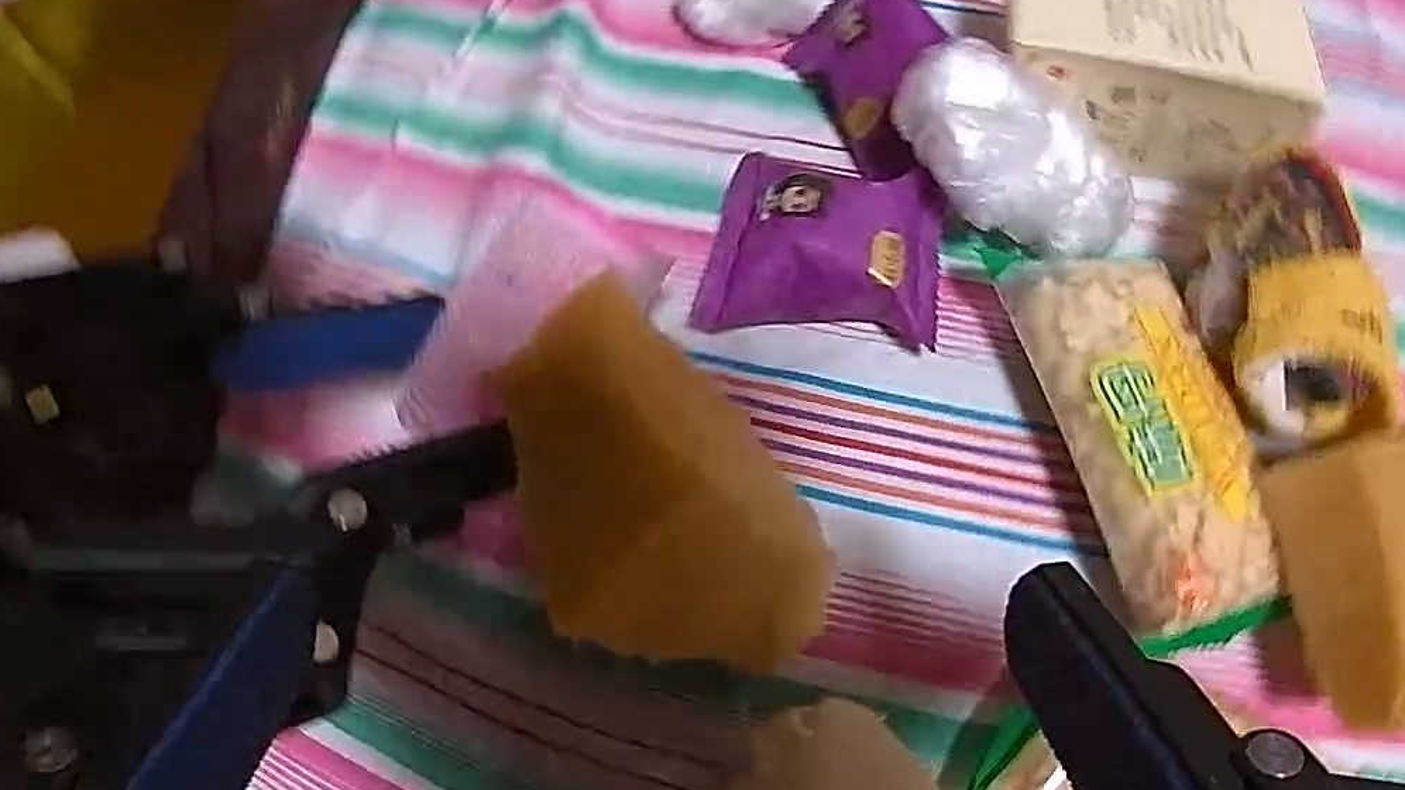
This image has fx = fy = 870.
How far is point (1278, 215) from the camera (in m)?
0.17
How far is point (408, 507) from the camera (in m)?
0.15
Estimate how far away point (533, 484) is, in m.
0.15
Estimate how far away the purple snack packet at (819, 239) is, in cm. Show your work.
True size ≈ 3.9 cm
Endpoints: (813, 320), (825, 171)
Size in the image = √((825 - 813)² + (320 - 171)²) = 149 px
Distance from the camera = focal length × true size / size in the image = 870 × 3.9 / 149 = 22.8 cm
